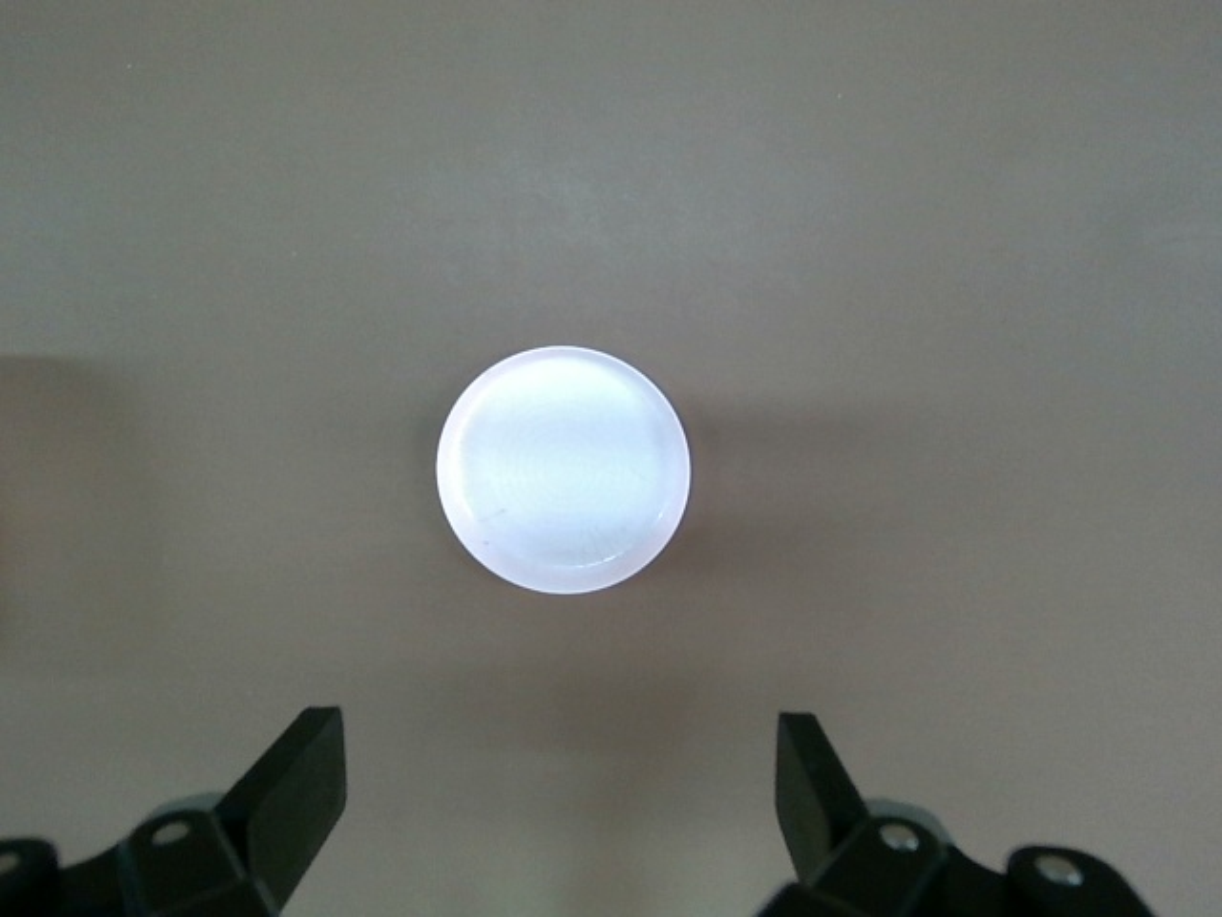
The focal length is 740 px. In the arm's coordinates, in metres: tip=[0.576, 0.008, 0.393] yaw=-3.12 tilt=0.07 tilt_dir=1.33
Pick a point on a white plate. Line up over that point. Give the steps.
White plate: at (562, 453)
Spot straight below the gripper: (604, 447)
Error right in the picture ~ -0.031 m
Error up in the picture ~ -0.004 m
Picture right, in the arm's axes = (cos(yaw), sin(yaw)) = (cos(-3.12), sin(-3.12)) = (-1.000, -0.022)
Picture up, in the arm's axes = (-sin(yaw), cos(yaw)) = (0.022, -1.000)
Move = error right * picture right + error up * picture up = -0.031 * (-1.000, -0.022) + (-0.004) * (0.022, -1.000) = (0.031, 0.005) m
New position = tip + move = (0.576, 0.008) + (0.031, 0.005) = (0.607, 0.013) m
Distance to move = sqrt(0.031**2 + 0.005**2) = 0.031 m
Lined up before moving (within 0.02 m)? 0.031 >= 0.02, so no
